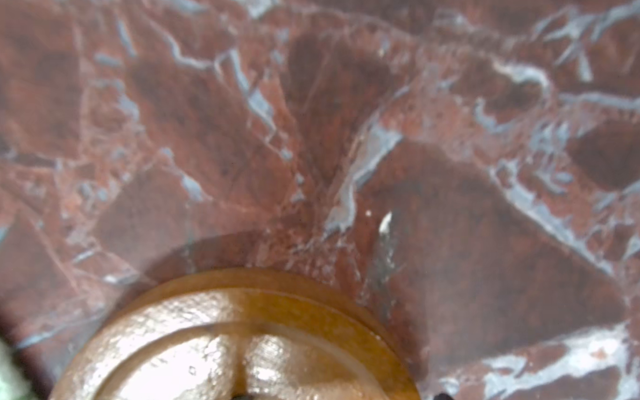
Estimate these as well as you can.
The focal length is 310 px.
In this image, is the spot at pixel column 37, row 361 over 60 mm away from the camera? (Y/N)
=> Y.
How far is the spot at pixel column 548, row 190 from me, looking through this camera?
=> The camera sees the spot at pixel column 548, row 190 at a depth of 85 mm.
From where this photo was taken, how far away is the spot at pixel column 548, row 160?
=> Measured from the camera, the spot at pixel column 548, row 160 is 83 mm away.
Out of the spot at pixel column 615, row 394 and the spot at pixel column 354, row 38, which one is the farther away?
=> For the spot at pixel column 615, row 394 versus the spot at pixel column 354, row 38, the deeper object is the spot at pixel column 615, row 394.
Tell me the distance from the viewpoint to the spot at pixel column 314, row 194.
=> From the lens, the spot at pixel column 314, row 194 is about 83 mm away.
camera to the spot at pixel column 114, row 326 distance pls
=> The spot at pixel column 114, row 326 appears at a camera distance of 78 mm.
